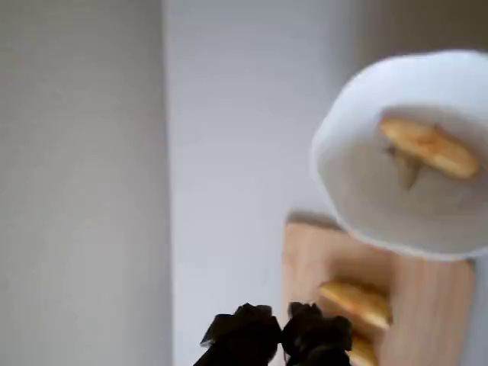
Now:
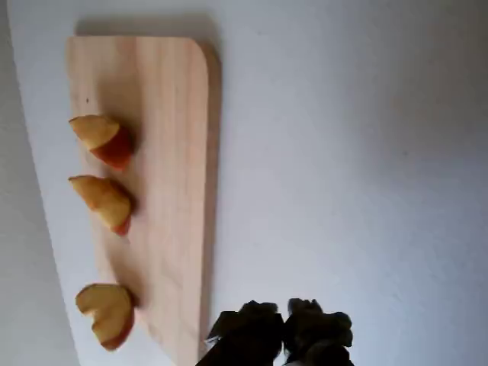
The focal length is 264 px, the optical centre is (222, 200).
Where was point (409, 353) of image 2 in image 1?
out of view
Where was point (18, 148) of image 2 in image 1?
[167, 249]
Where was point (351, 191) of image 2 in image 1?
out of view
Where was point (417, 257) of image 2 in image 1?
out of view
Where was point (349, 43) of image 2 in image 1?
out of view
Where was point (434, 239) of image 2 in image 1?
out of view
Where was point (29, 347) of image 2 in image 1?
out of view
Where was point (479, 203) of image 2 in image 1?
out of view
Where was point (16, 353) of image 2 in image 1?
out of view
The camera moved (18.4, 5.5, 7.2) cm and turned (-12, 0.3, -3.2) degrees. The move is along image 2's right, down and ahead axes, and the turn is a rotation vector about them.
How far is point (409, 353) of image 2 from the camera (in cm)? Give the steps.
Match in image 1: out of view, so can't triangulate
Estimated depth: about 8.3 cm
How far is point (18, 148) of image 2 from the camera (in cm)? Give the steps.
Match in image 1: (167, 249)
Lens distortion: small
Without the rotation = (167, 249) rotated by (12, -0.3, 3.2) degrees = (165, 190)
Parallax in x = 165 - 18 = 147 px
Pixels from centre = 165 - 222 = -57 px
Depth = (focal length * move right - pixels from centre * move ahead) / parallax = (264 * 18.4 - (-57) * 7.2) / 147 = (4857.6 - (-410.4)) / 147 = 5268 / 147 = 35.8 cm
